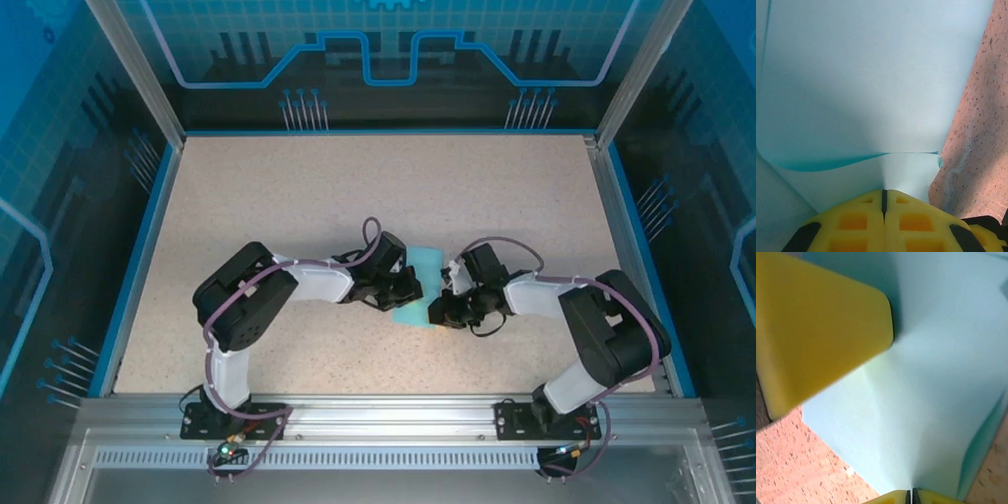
Measured sideways from the fingers, the position of the creased paper @ x=942, y=389 is 0.3in to the right.
In the eye-in-hand camera, the up/down gap between the gripper's aim and the creased paper @ x=942, y=389 is 1.7in up.
